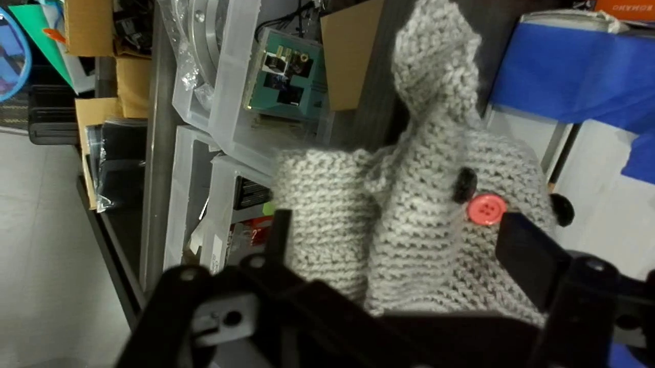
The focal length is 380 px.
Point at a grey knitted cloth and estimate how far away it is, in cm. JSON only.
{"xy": [387, 240], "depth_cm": 17.4}
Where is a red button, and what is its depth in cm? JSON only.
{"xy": [487, 207], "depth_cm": 19.2}
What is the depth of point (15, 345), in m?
1.53
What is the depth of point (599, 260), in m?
0.12
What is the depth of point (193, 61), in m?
0.42
